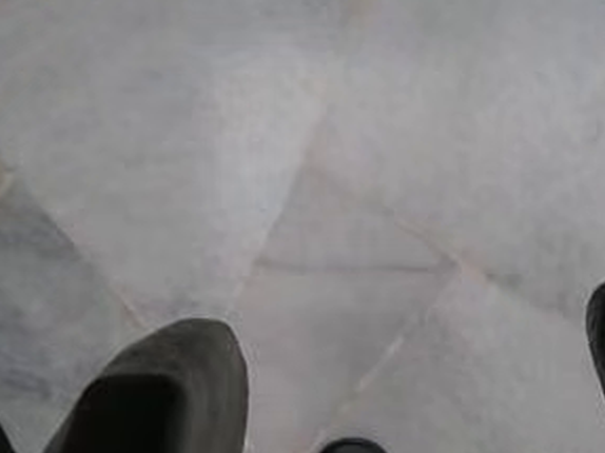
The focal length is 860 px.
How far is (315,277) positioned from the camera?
2.120 ft

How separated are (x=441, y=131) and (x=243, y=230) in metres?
0.168

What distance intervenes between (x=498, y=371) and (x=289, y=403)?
16.0cm

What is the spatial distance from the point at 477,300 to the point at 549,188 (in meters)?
0.099

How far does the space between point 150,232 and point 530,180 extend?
0.292 meters

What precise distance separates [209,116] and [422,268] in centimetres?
20.1

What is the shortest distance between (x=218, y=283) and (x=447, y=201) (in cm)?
18.6

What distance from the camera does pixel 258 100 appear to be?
26.24 inches

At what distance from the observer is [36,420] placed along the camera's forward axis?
66.8 centimetres

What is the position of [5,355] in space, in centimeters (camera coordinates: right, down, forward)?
(-23.6, 10.3, 67.5)

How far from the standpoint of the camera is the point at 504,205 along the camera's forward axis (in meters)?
0.636

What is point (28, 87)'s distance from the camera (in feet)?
2.261

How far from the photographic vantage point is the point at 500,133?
643 millimetres

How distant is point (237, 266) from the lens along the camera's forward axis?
2.146ft

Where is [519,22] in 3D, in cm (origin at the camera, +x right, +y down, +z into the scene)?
(16.4, -15.3, 65.1)

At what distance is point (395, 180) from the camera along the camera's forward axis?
2.125 ft

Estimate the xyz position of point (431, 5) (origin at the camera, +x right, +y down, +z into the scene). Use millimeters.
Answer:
(98, -167, 659)

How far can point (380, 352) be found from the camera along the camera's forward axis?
63.5 cm
